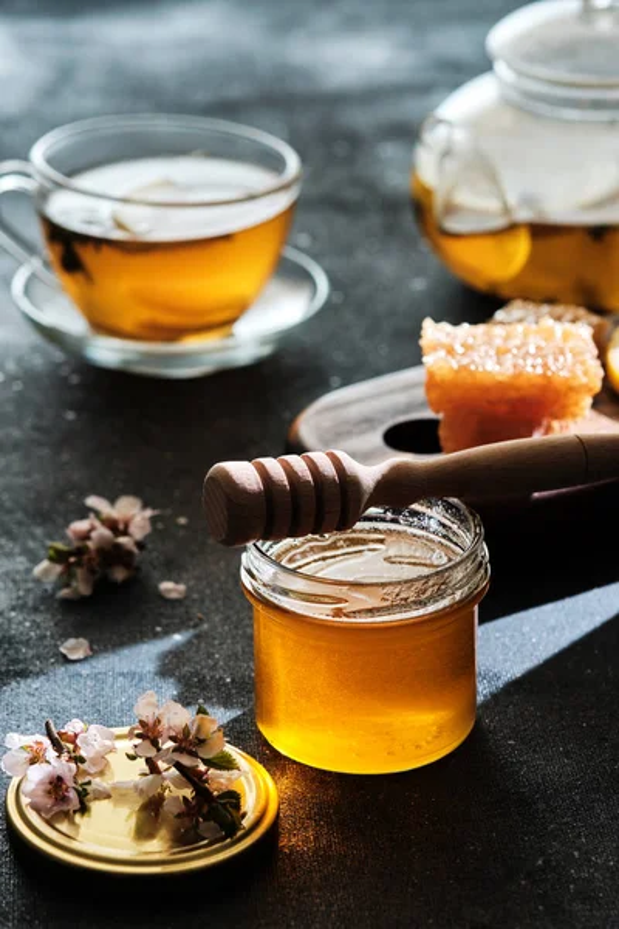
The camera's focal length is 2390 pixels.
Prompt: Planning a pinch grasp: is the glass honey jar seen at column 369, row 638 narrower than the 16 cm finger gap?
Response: Yes.

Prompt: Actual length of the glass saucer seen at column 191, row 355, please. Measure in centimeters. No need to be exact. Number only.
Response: 12

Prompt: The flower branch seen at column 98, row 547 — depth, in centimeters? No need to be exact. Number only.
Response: 86

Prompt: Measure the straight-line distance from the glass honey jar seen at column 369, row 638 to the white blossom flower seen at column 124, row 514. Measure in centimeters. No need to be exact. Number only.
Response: 16

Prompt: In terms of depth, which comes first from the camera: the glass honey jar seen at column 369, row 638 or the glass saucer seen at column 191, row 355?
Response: glass honey jar

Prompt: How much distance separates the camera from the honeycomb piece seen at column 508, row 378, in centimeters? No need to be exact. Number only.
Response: 85

